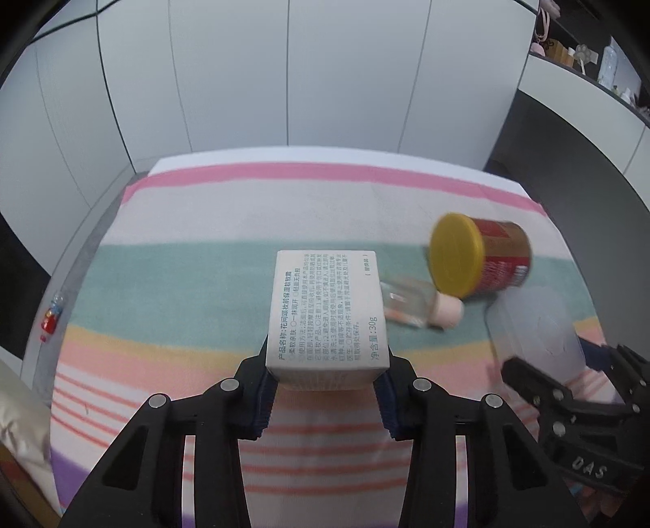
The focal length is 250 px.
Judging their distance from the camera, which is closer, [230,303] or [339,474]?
[339,474]

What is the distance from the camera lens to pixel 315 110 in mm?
819

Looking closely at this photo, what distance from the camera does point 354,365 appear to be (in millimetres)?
79

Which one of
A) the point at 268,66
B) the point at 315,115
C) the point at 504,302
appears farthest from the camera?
the point at 315,115

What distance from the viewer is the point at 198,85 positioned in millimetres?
691

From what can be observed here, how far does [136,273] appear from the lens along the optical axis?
6.23 inches

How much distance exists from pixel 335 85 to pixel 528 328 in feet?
3.093

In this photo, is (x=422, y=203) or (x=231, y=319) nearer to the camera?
(x=231, y=319)

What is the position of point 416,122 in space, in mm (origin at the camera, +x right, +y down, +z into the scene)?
(373, -610, 813)

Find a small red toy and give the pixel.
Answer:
(51, 321)

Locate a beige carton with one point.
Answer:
[327,313]

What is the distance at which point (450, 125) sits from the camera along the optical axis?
0.794 meters

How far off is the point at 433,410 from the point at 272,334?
0.194ft

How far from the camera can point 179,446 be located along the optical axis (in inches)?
2.19

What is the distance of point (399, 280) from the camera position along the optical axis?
6.73 inches

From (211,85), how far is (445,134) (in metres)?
0.979

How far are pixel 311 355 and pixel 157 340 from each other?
0.384 feet

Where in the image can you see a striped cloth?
[244, 211]

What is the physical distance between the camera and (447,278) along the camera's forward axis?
0.497 ft

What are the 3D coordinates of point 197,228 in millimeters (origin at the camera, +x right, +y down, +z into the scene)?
(-105, -39, 188)
